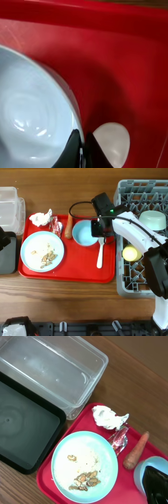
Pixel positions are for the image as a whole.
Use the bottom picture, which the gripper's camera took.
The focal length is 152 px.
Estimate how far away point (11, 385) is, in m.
0.43
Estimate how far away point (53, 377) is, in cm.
47.3
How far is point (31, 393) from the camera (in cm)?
41.6
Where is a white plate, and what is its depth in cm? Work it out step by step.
Pixel: (84, 466)
Edge pixels: (51, 467), (117, 467)
Size in pixels = 117 - 51 = 66 px
Physical size ~ 18.3 cm
Depth = focal length * physical size / size in pixels = 152 * 18.3 / 66 = 42.1 cm
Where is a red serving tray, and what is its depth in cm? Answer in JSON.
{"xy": [46, 481], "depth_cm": 38.9}
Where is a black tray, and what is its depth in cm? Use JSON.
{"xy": [1, 420], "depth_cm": 40.5}
